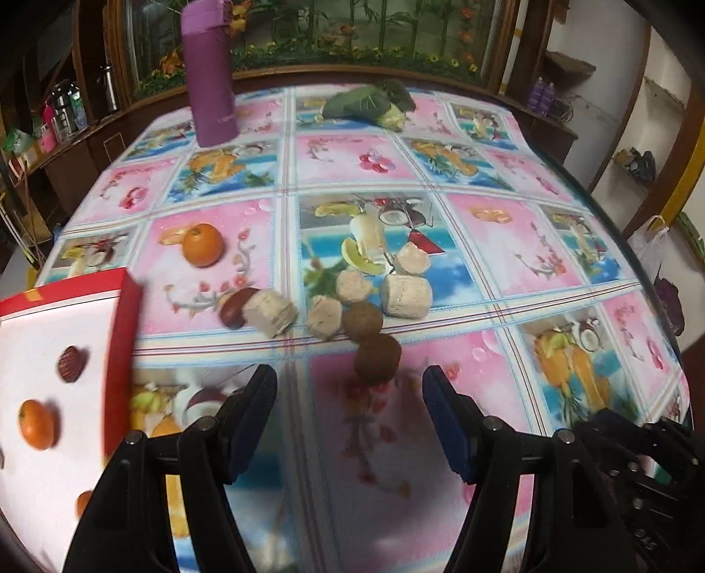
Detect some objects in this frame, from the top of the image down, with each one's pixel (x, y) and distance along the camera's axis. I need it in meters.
orange fruit: [202, 245]; 0.165 m
beige food chunk: [410, 259]; 0.179 m
beige food chunk: [352, 287]; 0.163 m
beige food chunk: [402, 296]; 0.153 m
beige food chunk: [271, 313]; 0.140 m
brown ball: [230, 313]; 0.149 m
brown ball: [361, 320]; 0.146 m
beige food chunk: [324, 320]; 0.149 m
brown ball: [377, 358]; 0.131 m

